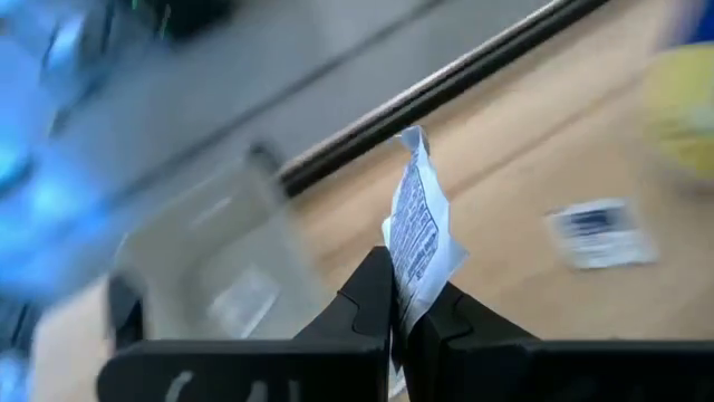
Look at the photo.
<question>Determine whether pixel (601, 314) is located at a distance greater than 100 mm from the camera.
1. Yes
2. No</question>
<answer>1. Yes</answer>
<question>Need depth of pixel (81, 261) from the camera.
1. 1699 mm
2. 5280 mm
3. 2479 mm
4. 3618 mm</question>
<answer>1. 1699 mm</answer>
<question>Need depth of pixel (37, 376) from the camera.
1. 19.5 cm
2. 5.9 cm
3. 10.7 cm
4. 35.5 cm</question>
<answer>4. 35.5 cm</answer>
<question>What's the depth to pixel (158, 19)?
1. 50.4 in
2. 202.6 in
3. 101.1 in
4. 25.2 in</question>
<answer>3. 101.1 in</answer>
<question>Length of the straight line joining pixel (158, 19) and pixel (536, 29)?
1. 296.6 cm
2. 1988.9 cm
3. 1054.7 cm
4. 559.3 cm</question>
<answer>1. 296.6 cm</answer>
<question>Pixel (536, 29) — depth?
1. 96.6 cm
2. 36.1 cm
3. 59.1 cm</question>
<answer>2. 36.1 cm</answer>
